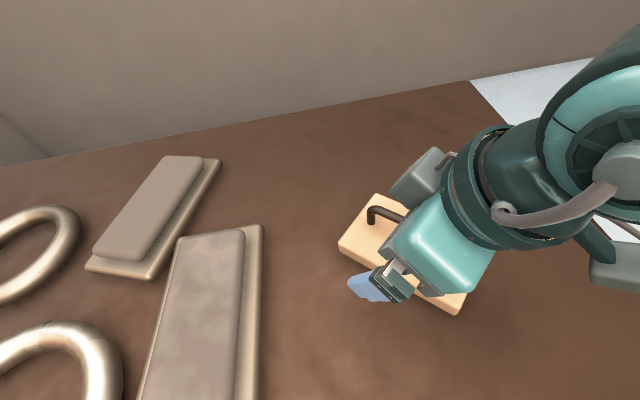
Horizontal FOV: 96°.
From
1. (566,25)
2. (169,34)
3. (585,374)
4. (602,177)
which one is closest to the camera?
(602,177)

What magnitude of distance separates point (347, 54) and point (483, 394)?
1.782 metres

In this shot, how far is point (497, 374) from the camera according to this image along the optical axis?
0.256 metres

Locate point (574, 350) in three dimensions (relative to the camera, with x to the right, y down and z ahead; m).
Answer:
(0.228, 0.135, 0.259)

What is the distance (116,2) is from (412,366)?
1.921 meters

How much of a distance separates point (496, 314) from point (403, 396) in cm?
12.2

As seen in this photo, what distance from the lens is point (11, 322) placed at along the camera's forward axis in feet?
1.184

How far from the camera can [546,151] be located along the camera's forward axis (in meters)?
0.110

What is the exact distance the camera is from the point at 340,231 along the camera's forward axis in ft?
1.233

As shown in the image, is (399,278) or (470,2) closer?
(399,278)

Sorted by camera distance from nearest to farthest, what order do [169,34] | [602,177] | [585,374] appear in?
[602,177]
[585,374]
[169,34]

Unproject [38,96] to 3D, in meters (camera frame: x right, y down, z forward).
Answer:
(-1.661, -0.611, 1.705)

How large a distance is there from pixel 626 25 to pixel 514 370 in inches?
100.26

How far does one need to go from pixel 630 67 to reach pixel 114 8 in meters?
1.955

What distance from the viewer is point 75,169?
553 mm

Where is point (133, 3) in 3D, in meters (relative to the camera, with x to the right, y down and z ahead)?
(-0.913, -0.962, 1.415)

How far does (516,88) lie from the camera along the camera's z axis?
1.786 meters

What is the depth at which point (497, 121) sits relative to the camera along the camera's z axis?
46.6 centimetres

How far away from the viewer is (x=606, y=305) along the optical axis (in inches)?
10.94

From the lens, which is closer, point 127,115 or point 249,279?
point 249,279

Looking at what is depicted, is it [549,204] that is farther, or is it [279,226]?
[279,226]

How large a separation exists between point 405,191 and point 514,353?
0.199m

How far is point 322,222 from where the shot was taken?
0.389 meters
